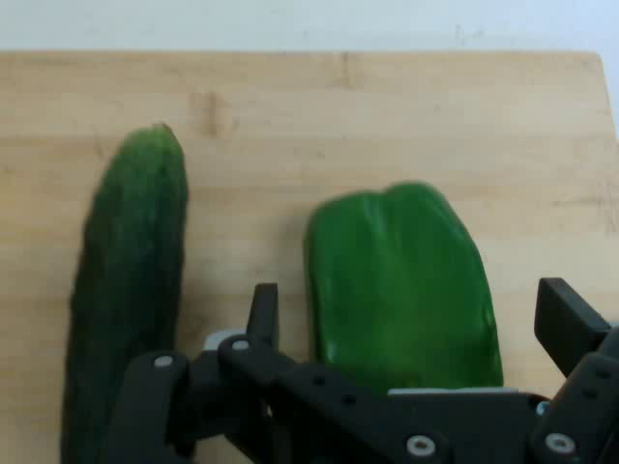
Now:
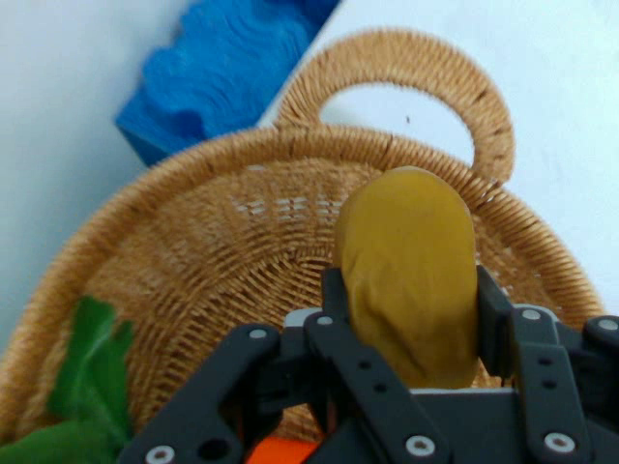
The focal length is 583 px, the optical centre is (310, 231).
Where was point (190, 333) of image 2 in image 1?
out of view
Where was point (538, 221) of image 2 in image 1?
out of view
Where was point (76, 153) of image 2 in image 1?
out of view
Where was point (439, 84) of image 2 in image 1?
out of view
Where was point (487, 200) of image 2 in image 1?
out of view
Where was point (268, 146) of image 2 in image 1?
out of view
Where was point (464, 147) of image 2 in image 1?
out of view
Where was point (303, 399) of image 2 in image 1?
on the gripper
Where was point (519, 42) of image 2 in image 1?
out of view
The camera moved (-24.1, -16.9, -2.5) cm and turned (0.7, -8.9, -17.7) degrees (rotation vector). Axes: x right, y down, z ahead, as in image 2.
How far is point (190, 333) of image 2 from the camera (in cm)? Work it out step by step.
Match in image 1: out of view, so can't triangulate
Depth by eye ≈ 31.9 cm
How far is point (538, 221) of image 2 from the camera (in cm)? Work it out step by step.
Match in image 1: out of view, so can't triangulate
Depth by eye ≈ 25.9 cm
